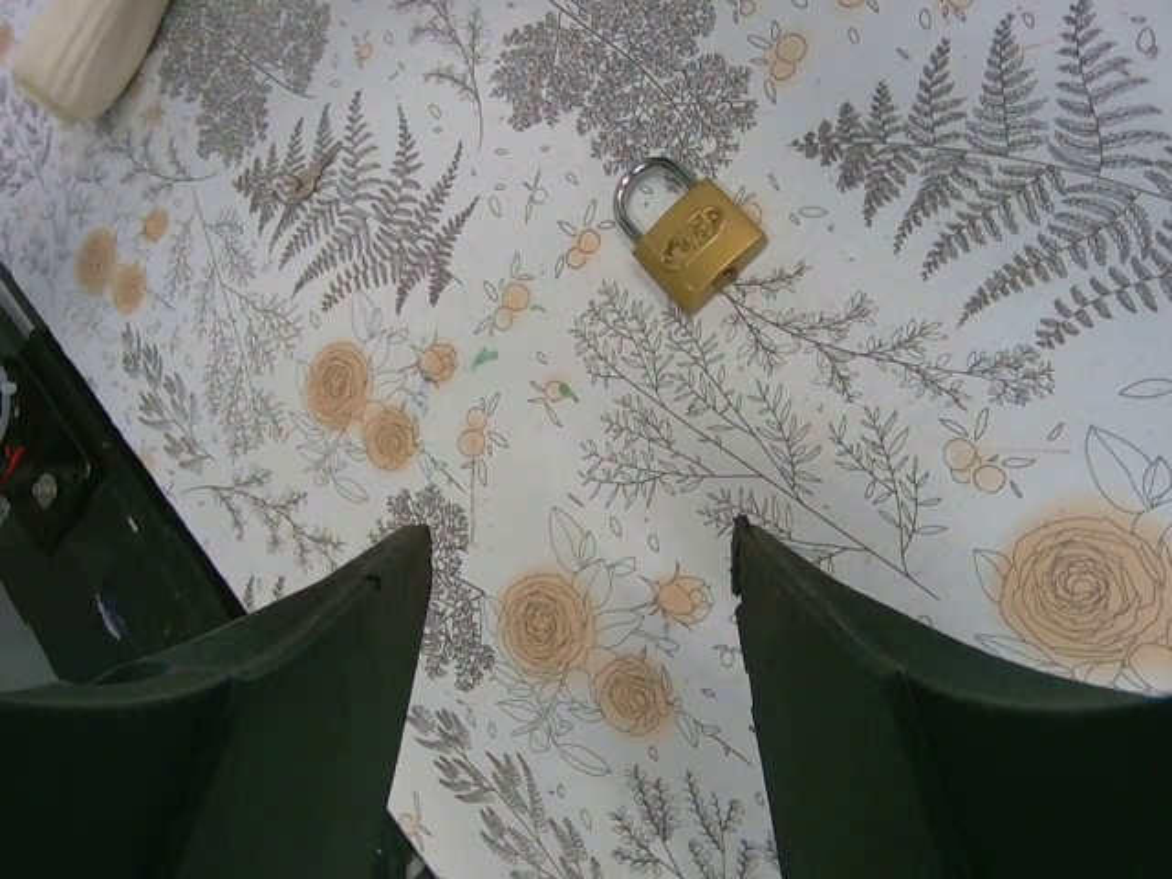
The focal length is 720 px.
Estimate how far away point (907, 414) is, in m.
0.220
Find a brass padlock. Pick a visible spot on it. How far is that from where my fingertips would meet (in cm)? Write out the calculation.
Where the fingertips would meet: pixel (579, 540), depth ≈ 14.9 cm
Brass padlock: pixel (705, 238), depth ≈ 24.0 cm
Ahead = object depth - fingertip depth = 24.0 - 14.9 = 9.1 cm
Right of the fingertips ≈ 4.1 cm
Down from the fingertips ≈ -8.9 cm
Total distance = √(ahead² + right² + down²) = √(9.1² + 4.1² + (-8.9)²) = 13.4 cm
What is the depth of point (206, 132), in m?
0.384
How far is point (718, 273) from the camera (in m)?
0.238
